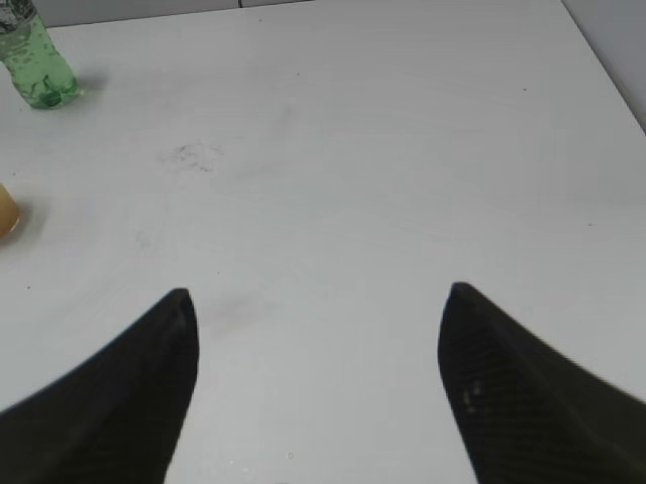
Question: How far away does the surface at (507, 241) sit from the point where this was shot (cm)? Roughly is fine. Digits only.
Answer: 40

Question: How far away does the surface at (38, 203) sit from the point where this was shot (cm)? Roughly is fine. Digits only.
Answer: 47

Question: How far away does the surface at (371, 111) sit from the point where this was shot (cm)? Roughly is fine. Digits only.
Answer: 51

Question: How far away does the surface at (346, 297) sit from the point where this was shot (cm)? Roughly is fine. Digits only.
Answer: 38

